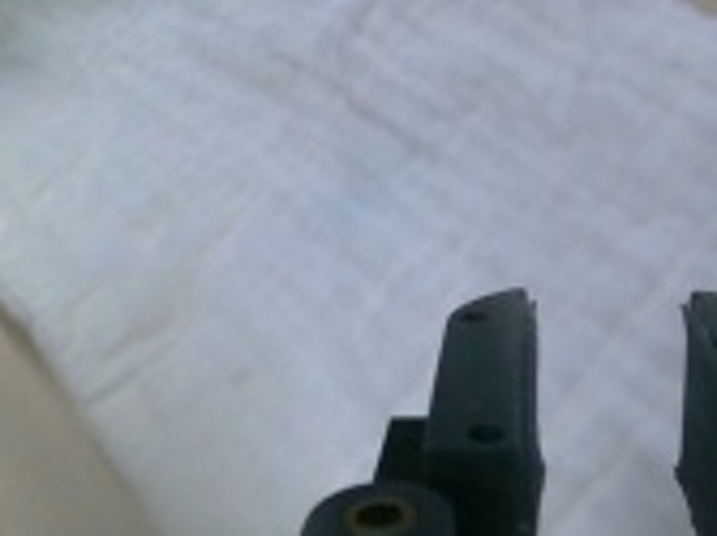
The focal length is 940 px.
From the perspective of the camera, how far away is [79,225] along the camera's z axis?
8.73 inches

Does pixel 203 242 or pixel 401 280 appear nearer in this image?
pixel 401 280

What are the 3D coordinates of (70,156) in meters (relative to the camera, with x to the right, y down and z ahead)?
(-0.067, -0.026, 0.239)

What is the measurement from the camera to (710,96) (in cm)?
17.3

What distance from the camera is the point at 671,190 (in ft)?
0.547

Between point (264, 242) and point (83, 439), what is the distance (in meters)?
0.051

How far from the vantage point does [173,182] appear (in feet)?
0.714

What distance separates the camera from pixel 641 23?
0.624 feet

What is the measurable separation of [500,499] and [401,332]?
96mm

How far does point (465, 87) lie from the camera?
19.8cm

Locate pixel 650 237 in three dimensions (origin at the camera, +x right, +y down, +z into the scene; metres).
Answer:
(0.053, -0.006, 0.164)

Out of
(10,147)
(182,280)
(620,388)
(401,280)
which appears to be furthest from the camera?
(10,147)

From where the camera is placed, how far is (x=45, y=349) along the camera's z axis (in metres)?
0.204

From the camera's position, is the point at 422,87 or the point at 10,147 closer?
the point at 422,87

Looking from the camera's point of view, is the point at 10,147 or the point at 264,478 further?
the point at 10,147

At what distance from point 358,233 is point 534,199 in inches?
1.40

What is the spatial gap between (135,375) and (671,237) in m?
0.105

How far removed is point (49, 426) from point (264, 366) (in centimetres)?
4.4

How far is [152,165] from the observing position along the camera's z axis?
0.738 feet

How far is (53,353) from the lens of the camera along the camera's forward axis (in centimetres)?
20.2

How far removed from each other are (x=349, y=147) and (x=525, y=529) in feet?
0.456

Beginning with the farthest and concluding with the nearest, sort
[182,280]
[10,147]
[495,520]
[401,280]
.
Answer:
1. [10,147]
2. [182,280]
3. [401,280]
4. [495,520]

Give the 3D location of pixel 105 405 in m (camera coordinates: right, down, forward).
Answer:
(-0.047, 0.026, 0.188)
